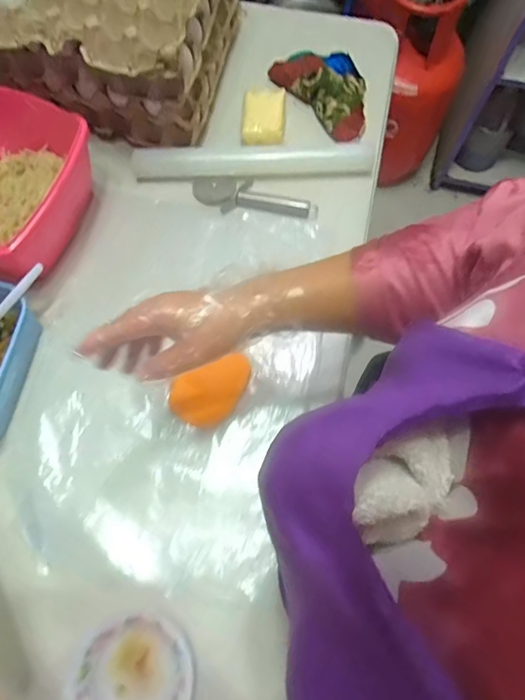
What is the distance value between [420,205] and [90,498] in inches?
55.24

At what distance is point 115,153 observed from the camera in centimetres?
68.3

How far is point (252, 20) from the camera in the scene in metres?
0.772

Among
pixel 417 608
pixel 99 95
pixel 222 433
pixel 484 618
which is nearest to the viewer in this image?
pixel 484 618

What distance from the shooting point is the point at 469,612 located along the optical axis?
0.547 feet

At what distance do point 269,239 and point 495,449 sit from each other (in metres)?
0.495

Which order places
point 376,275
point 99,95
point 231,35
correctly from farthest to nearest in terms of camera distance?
point 231,35, point 99,95, point 376,275

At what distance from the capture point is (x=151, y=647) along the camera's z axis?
48.5 cm

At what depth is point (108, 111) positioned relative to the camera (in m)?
0.656

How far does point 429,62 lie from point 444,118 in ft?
0.568

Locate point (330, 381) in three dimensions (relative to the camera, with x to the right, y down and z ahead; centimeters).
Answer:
(8.4, 3.9, 57.3)

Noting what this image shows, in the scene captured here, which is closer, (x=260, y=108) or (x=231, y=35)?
(x=260, y=108)

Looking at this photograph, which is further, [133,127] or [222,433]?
[133,127]

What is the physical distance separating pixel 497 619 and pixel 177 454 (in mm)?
441

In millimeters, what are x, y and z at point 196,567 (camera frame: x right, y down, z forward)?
(-73, 239, 512)

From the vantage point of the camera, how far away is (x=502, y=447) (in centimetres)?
19.1

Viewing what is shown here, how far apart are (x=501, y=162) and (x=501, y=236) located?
1.382 meters

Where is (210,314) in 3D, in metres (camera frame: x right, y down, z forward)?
(-0.040, -0.027, 0.360)

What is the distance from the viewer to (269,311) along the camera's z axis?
1.219 ft

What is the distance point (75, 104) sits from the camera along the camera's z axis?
0.650 metres

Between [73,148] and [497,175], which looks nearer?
[73,148]

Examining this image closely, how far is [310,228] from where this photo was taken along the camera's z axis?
652 mm

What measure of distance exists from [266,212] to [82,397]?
1.148ft
